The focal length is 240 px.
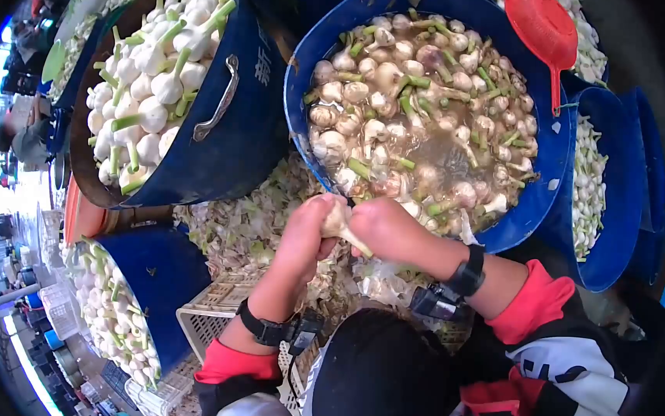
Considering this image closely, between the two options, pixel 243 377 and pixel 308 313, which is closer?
pixel 243 377

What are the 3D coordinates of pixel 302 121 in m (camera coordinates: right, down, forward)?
(-0.059, -0.168, 0.442)

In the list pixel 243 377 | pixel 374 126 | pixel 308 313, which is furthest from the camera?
pixel 374 126

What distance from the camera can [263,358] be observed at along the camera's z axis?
0.24 metres

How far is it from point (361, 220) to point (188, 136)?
0.26 meters

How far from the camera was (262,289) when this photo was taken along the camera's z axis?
0.827 feet

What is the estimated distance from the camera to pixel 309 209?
254mm

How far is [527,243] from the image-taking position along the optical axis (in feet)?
1.35

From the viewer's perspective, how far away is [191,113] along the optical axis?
257mm

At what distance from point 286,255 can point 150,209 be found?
2.983ft

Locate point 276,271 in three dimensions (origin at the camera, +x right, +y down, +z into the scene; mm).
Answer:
(-62, 70, 253)

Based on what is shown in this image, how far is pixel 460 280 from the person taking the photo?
22.4 cm

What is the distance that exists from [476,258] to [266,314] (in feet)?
0.80

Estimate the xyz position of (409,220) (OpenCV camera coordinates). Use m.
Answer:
(0.082, 0.013, 0.246)

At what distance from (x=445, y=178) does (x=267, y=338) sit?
0.43 m

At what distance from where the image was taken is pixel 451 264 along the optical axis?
0.23 meters

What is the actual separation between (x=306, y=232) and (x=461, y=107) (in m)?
0.44

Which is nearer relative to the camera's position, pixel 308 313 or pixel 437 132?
pixel 308 313

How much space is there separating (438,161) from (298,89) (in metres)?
0.31

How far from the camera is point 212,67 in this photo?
0.25m

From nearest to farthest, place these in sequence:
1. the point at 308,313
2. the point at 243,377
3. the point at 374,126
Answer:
the point at 243,377
the point at 308,313
the point at 374,126

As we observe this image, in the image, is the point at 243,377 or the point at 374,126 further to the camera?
the point at 374,126

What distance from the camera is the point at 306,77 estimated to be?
1.409 feet
